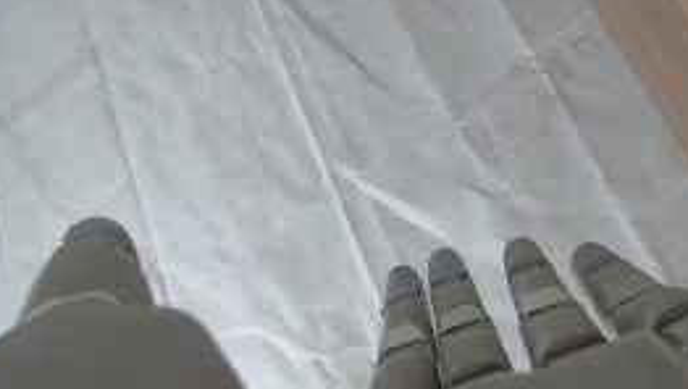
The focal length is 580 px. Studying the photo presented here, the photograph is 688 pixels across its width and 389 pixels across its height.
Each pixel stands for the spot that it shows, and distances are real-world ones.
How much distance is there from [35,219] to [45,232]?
2.9 cm

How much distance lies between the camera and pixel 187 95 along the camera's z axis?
0.771 m

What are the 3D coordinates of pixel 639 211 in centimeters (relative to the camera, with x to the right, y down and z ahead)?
(27.3, 1.5, 52.2)

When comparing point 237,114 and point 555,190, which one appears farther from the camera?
point 237,114

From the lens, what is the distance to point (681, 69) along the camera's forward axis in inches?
17.60

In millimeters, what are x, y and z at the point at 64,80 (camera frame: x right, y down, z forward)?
(-398, -148, 872)

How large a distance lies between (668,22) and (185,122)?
555 mm

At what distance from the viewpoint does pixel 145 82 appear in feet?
2.646

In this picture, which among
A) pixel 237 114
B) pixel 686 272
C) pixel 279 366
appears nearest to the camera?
pixel 686 272

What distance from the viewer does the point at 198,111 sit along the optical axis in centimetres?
75.9

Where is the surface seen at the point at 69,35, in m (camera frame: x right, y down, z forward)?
(-0.398, -0.211, 0.892)

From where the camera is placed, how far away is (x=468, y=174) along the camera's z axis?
0.594 metres

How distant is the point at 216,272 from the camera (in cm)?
68.7

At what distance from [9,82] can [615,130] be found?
852 millimetres

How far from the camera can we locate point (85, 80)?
0.854 meters

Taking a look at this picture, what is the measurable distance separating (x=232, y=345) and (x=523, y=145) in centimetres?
37.2

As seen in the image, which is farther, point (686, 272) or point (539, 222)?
point (539, 222)

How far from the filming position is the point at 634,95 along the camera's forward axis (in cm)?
55.1

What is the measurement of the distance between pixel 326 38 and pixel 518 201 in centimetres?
29.5

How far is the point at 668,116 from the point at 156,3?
2.165 ft

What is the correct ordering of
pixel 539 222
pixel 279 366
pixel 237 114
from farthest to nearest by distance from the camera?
1. pixel 237 114
2. pixel 279 366
3. pixel 539 222

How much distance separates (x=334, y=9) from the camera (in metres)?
0.713

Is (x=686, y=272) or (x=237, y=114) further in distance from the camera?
(x=237, y=114)
